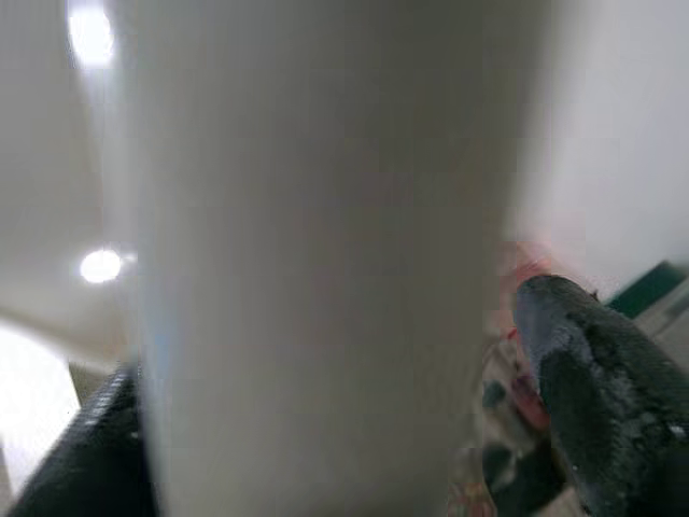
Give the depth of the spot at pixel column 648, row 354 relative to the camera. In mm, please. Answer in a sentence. Relative to the camera, the spot at pixel column 648, row 354 sits at a depth of 64 millimetres.
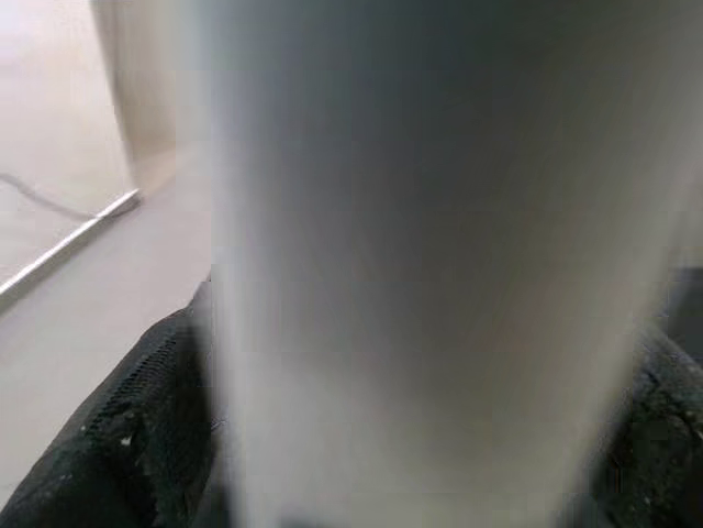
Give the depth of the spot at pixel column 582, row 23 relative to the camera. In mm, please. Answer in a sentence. Relative to the camera, the spot at pixel column 582, row 23 sits at a depth of 38 millimetres.
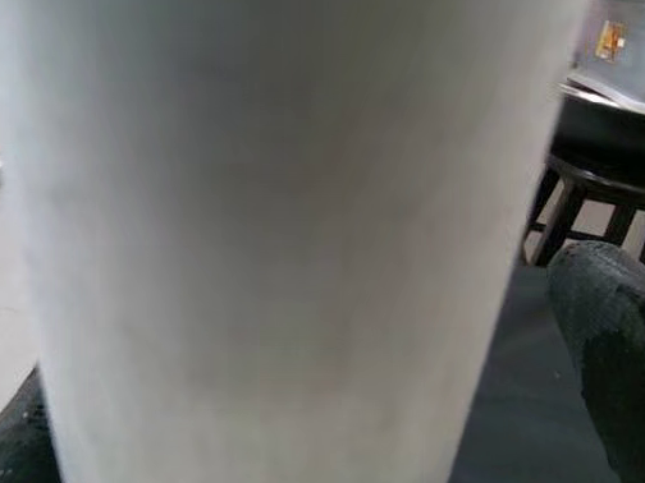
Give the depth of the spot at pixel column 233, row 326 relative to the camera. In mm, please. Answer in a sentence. Relative to the camera, the spot at pixel column 233, row 326 sits at a depth of 53 millimetres.
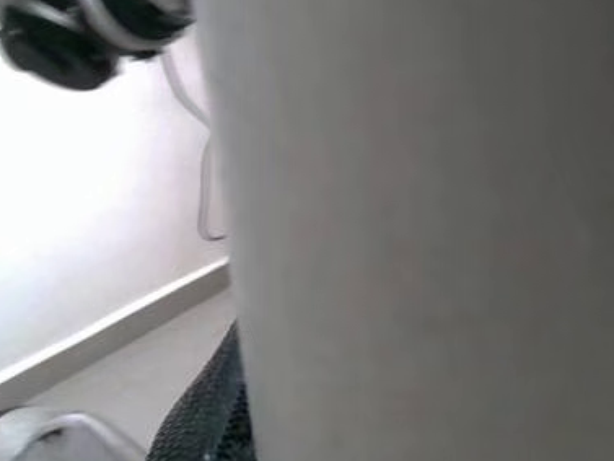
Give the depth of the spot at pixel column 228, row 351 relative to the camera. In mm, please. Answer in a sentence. Relative to the camera, the spot at pixel column 228, row 351 sits at a depth of 81 millimetres.
